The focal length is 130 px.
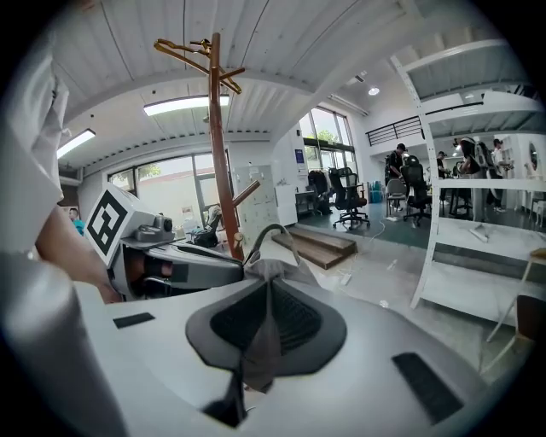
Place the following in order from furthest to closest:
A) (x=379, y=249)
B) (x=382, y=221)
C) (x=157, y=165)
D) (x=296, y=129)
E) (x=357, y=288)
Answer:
(x=296, y=129) > (x=157, y=165) > (x=382, y=221) > (x=379, y=249) > (x=357, y=288)

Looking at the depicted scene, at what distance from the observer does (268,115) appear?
2439 mm

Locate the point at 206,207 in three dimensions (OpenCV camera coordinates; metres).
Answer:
(-1.739, -0.226, 3.165)

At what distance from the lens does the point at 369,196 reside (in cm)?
424.2

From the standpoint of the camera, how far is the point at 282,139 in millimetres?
3507

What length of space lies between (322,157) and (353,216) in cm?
309.8

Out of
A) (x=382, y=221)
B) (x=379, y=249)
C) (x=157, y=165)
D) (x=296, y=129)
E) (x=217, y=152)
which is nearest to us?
(x=217, y=152)

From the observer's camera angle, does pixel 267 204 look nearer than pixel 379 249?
No

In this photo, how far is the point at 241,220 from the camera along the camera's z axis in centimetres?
286.7

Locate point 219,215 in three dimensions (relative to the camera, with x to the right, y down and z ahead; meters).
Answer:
(-1.075, -0.018, 2.481)

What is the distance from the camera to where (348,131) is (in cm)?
498.9

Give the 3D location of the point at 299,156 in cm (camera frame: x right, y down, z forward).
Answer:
(82.9, -185.8, 375.0)

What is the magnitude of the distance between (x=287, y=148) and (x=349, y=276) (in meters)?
3.569

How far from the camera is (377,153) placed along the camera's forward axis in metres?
4.856

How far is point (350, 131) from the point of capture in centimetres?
497.9

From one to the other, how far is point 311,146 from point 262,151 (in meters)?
2.081

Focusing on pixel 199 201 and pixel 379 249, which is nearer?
pixel 379 249

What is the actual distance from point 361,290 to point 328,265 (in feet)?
1.798

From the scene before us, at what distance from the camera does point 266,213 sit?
3.062 m

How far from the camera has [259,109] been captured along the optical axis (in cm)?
217.5

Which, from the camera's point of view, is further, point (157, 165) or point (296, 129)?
point (296, 129)

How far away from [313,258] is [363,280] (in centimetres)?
72.6

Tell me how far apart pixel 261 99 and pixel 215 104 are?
243.7cm
